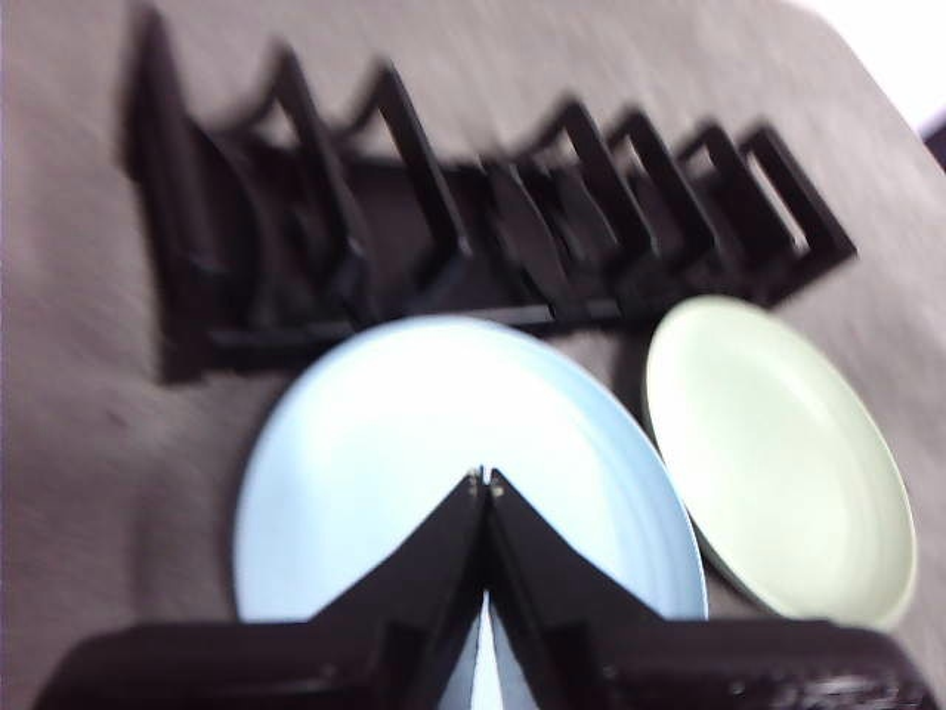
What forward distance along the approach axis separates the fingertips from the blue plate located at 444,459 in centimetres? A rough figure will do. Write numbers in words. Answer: Sixteen centimetres.
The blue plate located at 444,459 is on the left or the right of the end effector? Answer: Left.
